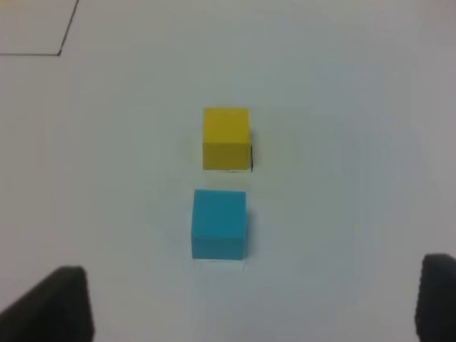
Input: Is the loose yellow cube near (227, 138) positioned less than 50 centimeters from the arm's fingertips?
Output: yes
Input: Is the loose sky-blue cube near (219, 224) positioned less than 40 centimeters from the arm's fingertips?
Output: yes
